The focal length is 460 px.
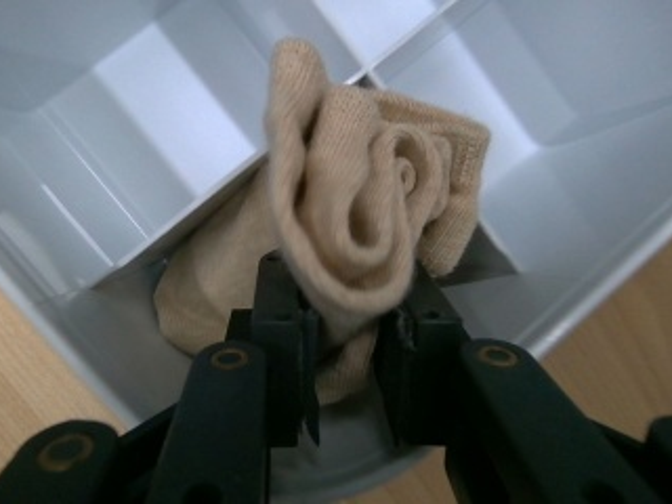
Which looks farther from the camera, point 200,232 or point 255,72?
point 255,72

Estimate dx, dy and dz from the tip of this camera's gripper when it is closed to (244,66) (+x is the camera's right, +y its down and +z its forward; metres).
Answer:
(-0.029, -0.068, 0.036)

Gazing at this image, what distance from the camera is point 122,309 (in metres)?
0.104

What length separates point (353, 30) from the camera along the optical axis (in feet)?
0.511

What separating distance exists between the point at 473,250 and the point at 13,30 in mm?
125

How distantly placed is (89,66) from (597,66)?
0.162 metres

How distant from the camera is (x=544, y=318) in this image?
0.093 meters

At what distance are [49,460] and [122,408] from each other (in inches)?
0.76

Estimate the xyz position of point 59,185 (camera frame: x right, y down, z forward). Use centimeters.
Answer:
(-8.1, -2.0, 12.7)

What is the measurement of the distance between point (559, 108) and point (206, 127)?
126mm

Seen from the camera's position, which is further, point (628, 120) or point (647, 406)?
point (647, 406)

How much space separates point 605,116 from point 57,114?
0.180 metres

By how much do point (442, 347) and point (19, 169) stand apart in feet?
0.353

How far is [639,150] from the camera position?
5.06 inches

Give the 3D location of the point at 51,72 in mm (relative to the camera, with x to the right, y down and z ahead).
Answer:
(-83, -53, 126)

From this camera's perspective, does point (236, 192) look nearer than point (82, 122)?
Yes

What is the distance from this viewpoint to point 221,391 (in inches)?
2.23

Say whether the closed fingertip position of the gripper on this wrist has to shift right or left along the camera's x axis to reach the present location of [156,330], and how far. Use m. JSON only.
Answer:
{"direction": "left", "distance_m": 0.039}

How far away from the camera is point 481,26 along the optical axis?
0.539 ft

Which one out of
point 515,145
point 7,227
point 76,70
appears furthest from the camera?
point 515,145

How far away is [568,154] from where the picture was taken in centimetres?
15.9

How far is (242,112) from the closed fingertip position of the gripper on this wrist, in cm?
7.0

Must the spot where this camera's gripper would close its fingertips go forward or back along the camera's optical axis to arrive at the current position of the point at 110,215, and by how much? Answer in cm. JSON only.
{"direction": "forward", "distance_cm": 2.5}

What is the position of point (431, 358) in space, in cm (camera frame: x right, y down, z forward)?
(1.4, 1.6, 7.1)

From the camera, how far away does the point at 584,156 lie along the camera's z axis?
0.488ft

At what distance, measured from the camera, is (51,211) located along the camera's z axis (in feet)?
0.354

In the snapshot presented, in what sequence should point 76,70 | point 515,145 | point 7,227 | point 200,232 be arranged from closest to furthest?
point 7,227
point 200,232
point 76,70
point 515,145
